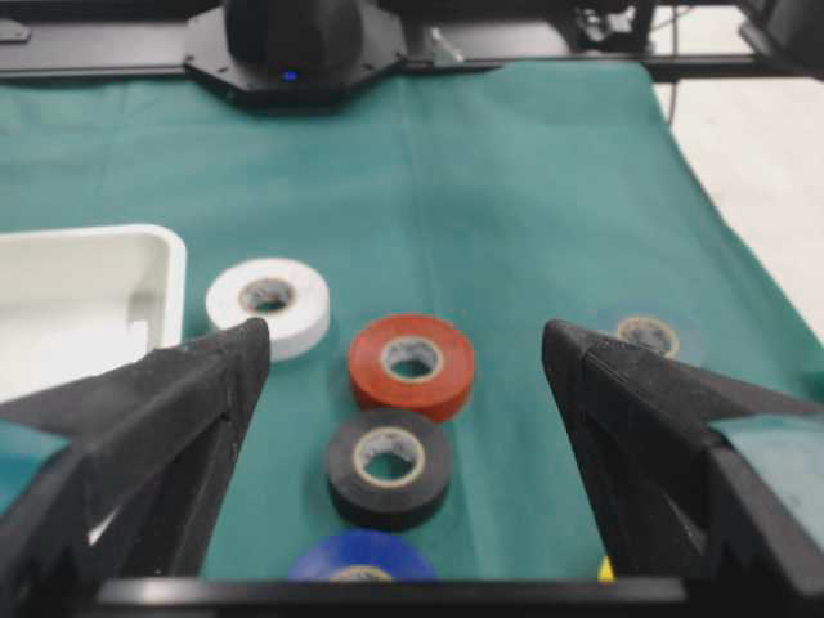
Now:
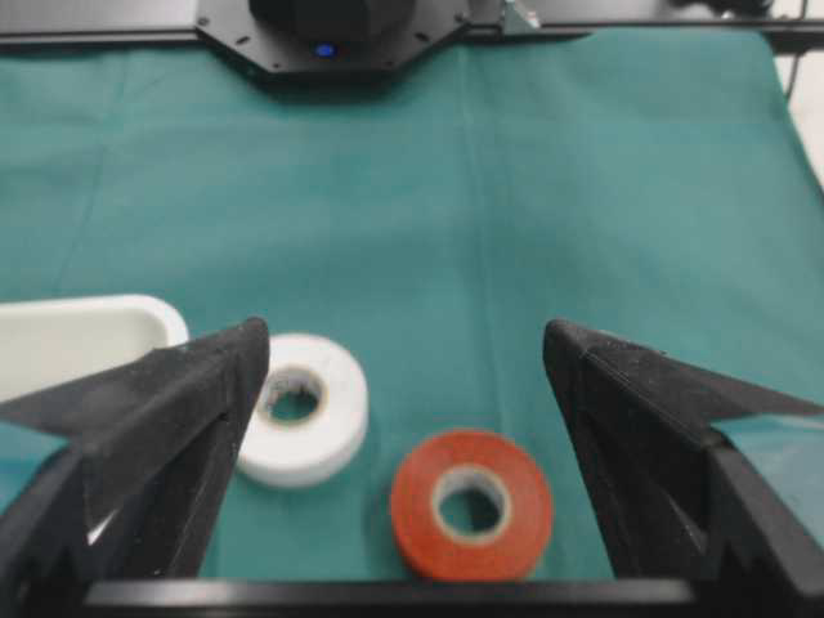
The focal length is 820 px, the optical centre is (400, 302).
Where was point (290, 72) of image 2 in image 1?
[262, 90]
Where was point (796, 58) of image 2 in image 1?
[673, 87]
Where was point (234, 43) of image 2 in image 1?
[216, 71]
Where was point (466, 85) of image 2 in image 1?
[405, 103]
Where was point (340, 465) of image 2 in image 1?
[308, 347]
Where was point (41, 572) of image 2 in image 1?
on the gripper
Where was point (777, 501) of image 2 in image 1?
on the gripper
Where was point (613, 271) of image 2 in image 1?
[524, 221]
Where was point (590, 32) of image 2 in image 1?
[503, 65]
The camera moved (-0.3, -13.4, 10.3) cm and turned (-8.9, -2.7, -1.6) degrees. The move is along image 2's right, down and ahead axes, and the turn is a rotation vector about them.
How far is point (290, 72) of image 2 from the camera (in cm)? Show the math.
Match in image 1: (262, 90)
Lens distortion: small
Corrected for the turn = (262, 90) rotated by (8.9, 2.7, 1.6) degrees = (303, -54)
Parallax in y = -54 − 72 = -126 px
Pixels from centre = -54 − 302 = -356 px
Depth = (focal length × move down − pixels from centre × move ahead) / parallax = (820 × (-13.4) − (-356) × 10.3) / (-126) = (-10988 − (-3666.8)) / (-126) = -7321.2 / (-126) = 58.1 cm
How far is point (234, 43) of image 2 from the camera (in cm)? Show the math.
Match in image 1: (216, 71)
Lens distortion: small
Corrected for the turn = (216, 71) rotated by (8.9, 2.7, 1.6) degrees = (255, -76)
Parallax in y = -76 − 43 = -119 px
Pixels from centre = -76 − 302 = -378 px
Depth = (focal length × move down − pixels from centre × move ahead) / parallax = (820 × (-13.4) − (-378) × 10.3) / (-119) = (-10988 − (-3893.4)) / (-119) = -7094.6 / (-119) = 59.6 cm
